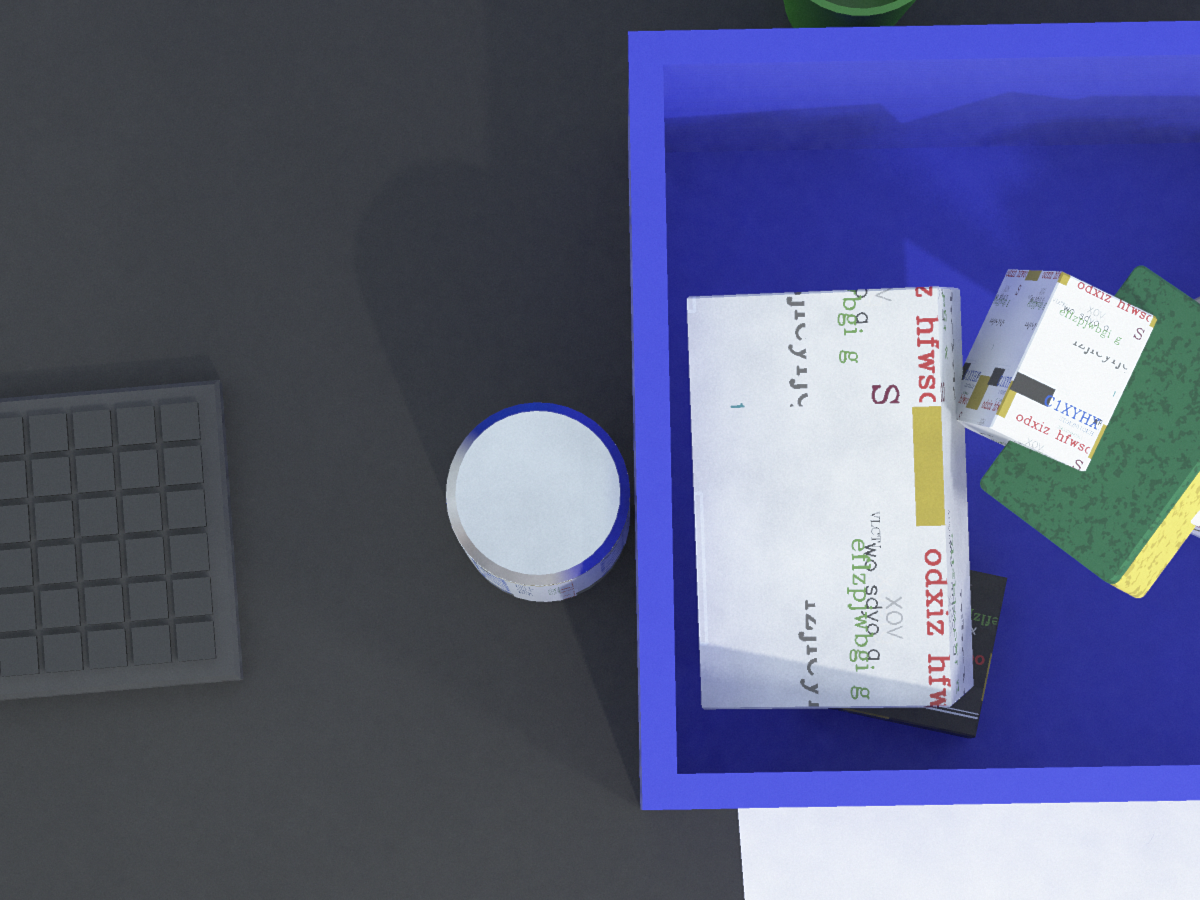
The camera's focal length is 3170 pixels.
Estimate depth: the sponge near [1129, 460].
[1] 0.6 metres [2] 0.3 metres [3] 1.2 metres
[3] 1.2 metres
Roughly how far is the sponge near [1129, 460] from the can near [540, 501] in the actual scene?
[1] 0.4 metres [2] 0.1 metres [3] 0.8 metres [4] 0.2 metres
[4] 0.2 metres
How much is the distance from the box near [830, 499] to point [66, 562]?
[1] 0.3 metres [2] 0.2 metres
[1] 0.3 metres
does the box near [830, 499] sit further than 3 metres away from the lens
[1] Yes [2] No
[2] No
